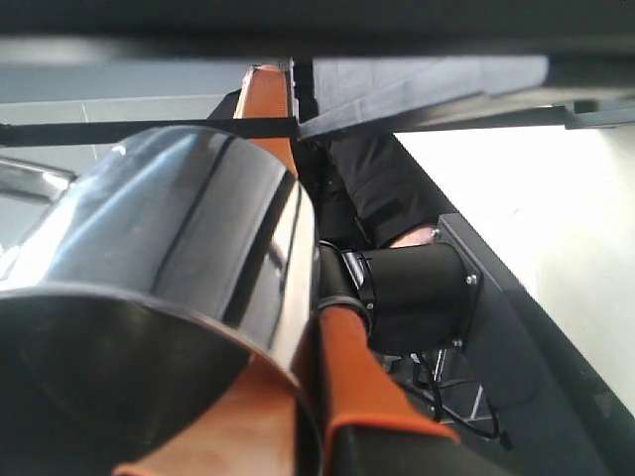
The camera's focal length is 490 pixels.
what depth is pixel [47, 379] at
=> Roughly 0.124m.
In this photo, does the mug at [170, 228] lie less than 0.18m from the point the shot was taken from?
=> Yes
